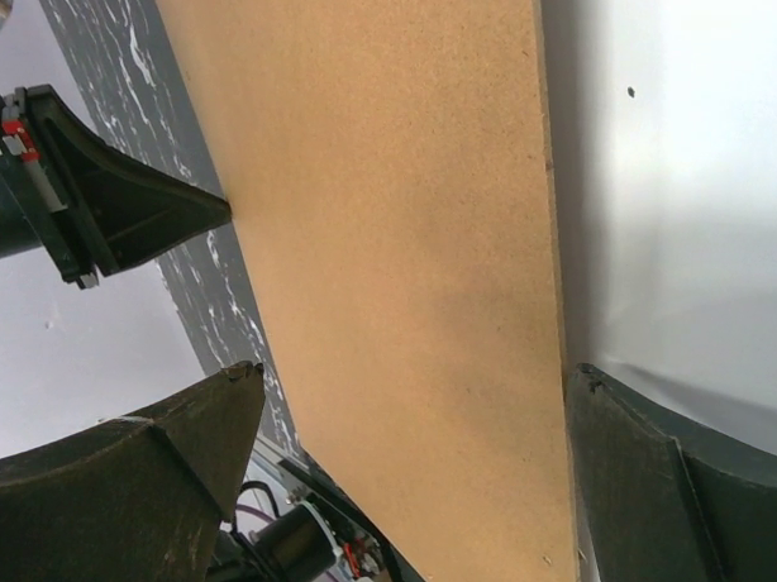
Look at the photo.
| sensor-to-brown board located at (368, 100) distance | 0.193 metres |
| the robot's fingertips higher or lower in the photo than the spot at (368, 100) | lower |
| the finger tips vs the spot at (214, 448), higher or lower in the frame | higher |
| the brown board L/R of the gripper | left |
